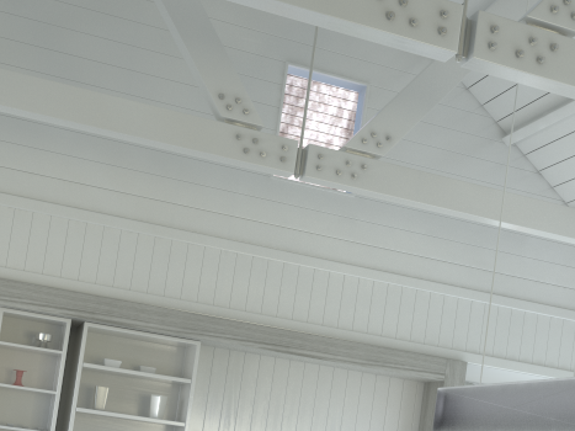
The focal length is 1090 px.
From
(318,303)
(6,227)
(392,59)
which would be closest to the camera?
(6,227)

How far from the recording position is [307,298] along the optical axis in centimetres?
919

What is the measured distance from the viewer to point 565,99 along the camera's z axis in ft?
29.7

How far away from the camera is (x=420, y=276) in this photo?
953cm

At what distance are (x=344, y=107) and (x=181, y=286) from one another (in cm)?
510

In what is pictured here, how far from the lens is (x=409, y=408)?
31.7 feet

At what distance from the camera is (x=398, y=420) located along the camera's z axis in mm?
9598

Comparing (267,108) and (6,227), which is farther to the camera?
(267,108)

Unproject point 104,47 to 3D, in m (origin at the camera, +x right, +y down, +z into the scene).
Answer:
(-1.44, -1.29, 9.08)

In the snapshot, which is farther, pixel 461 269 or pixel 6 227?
pixel 461 269

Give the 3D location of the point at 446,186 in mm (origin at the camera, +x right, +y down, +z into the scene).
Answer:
(1039, -187, 7185)

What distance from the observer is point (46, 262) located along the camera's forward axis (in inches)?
340

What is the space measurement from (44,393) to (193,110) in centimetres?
259

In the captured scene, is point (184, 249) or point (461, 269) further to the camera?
point (461, 269)

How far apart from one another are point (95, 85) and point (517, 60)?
16.1ft

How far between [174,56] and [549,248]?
3.73m

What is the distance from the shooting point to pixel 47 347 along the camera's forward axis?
8.63m

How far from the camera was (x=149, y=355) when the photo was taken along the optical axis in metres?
9.21

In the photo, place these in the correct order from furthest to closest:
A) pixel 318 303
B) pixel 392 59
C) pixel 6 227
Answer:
pixel 392 59
pixel 318 303
pixel 6 227

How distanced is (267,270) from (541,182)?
2.76 m

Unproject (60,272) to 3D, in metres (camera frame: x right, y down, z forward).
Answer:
(-1.76, 0.46, 8.65)

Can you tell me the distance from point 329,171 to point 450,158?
10.2ft

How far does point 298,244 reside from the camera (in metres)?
9.25
